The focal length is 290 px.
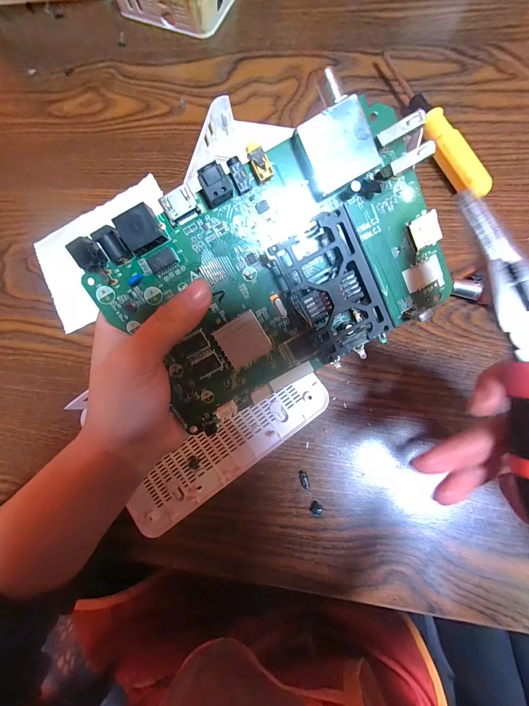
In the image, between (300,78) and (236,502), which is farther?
(300,78)

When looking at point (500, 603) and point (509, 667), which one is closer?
point (500, 603)

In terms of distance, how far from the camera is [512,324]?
11.0 cm

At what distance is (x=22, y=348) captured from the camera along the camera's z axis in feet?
0.895

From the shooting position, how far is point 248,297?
0.148 m

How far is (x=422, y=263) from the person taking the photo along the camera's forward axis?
5.92 inches

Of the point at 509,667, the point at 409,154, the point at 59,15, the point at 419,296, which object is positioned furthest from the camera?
the point at 509,667

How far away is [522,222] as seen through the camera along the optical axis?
233 mm

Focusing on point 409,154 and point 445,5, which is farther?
point 445,5

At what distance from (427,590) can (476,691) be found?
388mm

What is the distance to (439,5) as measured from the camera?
272 mm

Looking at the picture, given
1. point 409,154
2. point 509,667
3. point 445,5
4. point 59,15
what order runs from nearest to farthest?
point 409,154 → point 445,5 → point 59,15 → point 509,667

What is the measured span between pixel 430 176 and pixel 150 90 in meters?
0.283

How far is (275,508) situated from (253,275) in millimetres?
175

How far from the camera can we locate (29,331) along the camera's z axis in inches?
10.88

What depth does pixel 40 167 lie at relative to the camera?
28.8 centimetres

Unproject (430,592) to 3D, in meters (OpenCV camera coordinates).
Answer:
(0.115, 0.165, 0.201)

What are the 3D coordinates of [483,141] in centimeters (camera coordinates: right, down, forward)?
(18.6, -17.9, 24.7)

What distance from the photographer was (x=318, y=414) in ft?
0.736

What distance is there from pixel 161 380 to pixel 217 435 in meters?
0.104

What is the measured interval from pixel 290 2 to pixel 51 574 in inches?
20.46

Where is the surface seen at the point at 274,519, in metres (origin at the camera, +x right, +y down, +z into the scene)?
(0.008, 0.126, 0.221)

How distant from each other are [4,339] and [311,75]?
382 mm
